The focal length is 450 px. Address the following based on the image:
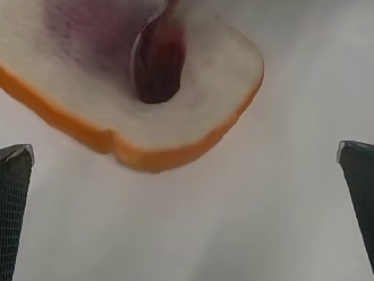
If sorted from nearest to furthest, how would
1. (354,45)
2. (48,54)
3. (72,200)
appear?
(72,200)
(48,54)
(354,45)

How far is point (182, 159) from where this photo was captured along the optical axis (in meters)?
0.185

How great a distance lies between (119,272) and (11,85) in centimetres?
9.2

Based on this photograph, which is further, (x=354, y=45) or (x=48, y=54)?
(x=354, y=45)

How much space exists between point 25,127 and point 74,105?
0.85 inches

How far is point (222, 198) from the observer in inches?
7.19

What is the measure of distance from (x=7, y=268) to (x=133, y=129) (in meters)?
0.106

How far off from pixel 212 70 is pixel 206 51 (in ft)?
0.039

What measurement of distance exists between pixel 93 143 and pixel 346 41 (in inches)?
6.35

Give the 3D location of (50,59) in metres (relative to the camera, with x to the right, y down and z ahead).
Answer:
(-0.061, -0.036, 0.196)

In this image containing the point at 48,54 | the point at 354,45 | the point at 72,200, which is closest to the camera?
the point at 72,200

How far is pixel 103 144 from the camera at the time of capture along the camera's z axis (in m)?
0.180

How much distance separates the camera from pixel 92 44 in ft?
0.672

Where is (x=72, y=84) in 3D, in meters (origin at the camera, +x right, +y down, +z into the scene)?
(-0.050, -0.024, 0.192)

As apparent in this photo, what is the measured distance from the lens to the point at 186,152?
18.5 cm

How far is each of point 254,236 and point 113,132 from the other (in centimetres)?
6.8

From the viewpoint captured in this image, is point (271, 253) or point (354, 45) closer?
point (271, 253)

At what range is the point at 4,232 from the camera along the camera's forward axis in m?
0.082

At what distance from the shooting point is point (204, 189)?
18.3 cm

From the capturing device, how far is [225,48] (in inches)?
8.88

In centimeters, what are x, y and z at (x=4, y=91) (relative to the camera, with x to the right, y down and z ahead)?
(-7.8, -2.1, 18.7)

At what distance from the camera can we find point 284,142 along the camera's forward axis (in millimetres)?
208

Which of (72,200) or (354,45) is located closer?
(72,200)
